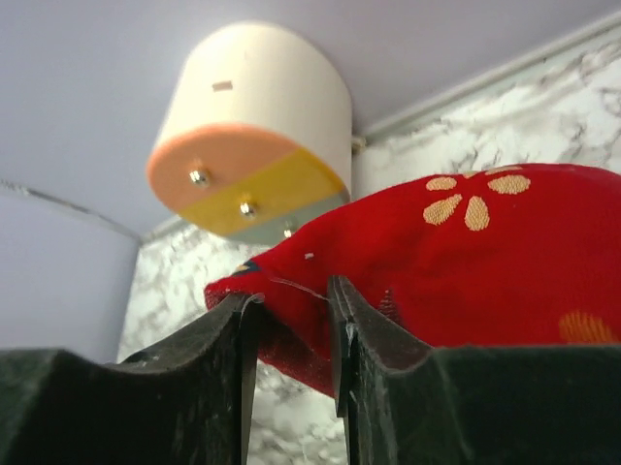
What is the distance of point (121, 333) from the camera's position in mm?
876

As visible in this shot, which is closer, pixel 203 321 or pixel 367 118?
pixel 203 321

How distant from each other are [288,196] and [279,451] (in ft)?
1.060

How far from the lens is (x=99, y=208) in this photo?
856 millimetres

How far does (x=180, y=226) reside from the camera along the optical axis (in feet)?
2.750

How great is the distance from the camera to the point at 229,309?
0.105m

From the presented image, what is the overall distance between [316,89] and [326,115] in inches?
1.26

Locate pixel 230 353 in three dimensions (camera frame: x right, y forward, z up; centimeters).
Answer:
(-2.1, 9.9, -3.1)

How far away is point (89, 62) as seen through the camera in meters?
0.493

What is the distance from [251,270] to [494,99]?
16.84 inches

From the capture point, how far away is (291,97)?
1.320ft

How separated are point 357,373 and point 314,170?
1.069 feet

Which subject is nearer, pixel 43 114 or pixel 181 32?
pixel 181 32

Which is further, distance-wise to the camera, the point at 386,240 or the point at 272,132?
the point at 272,132

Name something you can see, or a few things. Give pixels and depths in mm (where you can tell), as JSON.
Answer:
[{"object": "pillowcase", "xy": [466, 272]}, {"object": "cylinder", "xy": [253, 127], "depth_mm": 361}]

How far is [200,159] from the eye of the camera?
0.396 m

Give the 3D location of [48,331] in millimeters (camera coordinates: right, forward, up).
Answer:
(-536, 766, -198)

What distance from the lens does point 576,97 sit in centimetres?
39.4
